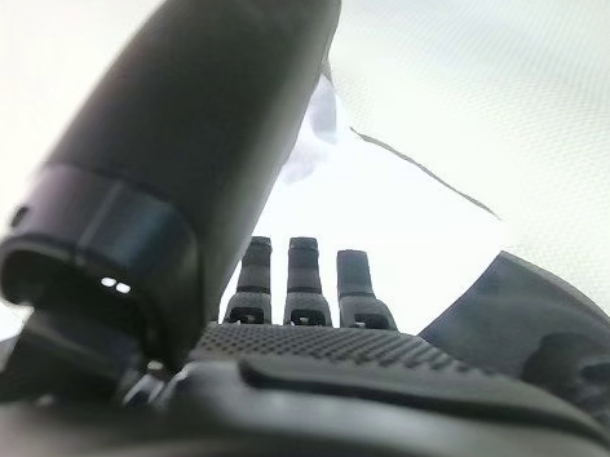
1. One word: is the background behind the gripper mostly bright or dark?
Bright
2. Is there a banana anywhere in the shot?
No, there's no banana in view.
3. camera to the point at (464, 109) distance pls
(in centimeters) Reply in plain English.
27.3 centimetres.
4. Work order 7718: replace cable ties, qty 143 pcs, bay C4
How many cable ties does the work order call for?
143 pcs
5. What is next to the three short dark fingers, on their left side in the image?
A large, dark, rounded gripper part is just to the left of them.
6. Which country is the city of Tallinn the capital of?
Estonia
